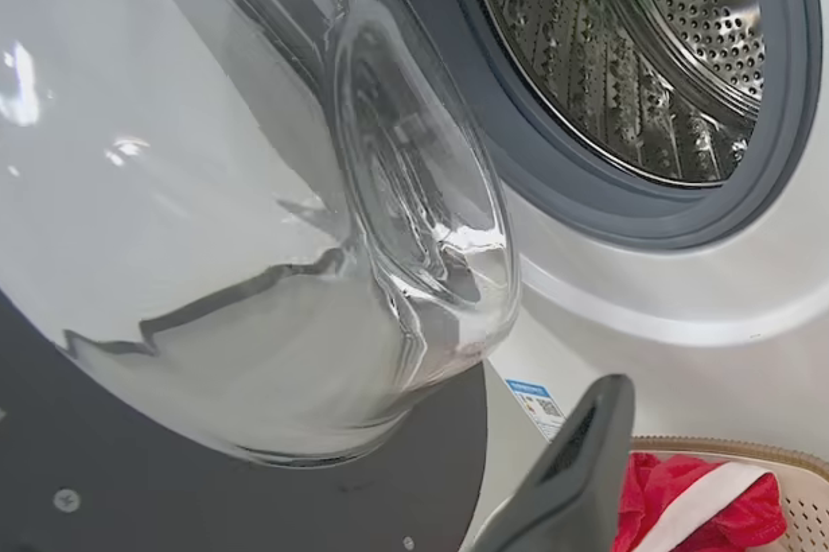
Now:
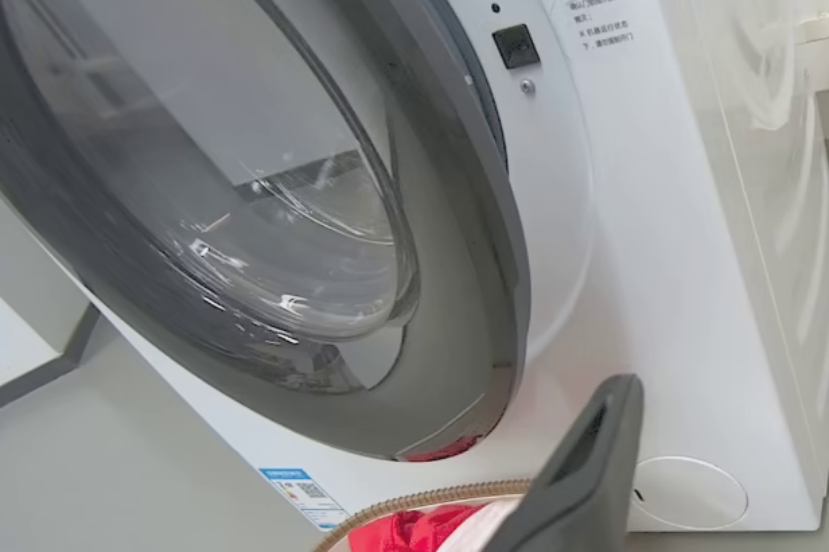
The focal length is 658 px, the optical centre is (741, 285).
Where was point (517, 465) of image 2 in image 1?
[755, 428]
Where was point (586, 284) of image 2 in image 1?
out of view
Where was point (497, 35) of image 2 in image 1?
out of view
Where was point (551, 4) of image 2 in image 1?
out of view
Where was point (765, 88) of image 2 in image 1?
out of view
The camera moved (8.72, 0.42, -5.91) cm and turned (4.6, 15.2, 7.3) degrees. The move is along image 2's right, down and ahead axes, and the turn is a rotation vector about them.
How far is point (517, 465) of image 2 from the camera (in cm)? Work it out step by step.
Same point in image 1: (755, 428)
Lens distortion: small
Without the rotation = (755, 428) rotated by (-4.6, -15.2, -7.3) degrees = (599, 498)
Shift in x = 599 - 517 = 82 px
Pixels from centre = 599 - 741 = -142 px
Depth = (focal length * move right - pixels from centre * move ahead) / shift = (658 * 8.72 - (-142) * (-5.91)) / 82 = (5737.76 - 839.22) / 82 = 4898.54 / 82 = 59.7 cm
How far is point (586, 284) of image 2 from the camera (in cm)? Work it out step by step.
Same point in image 1: out of view, so can't triangulate
Estimated depth: about 46.1 cm
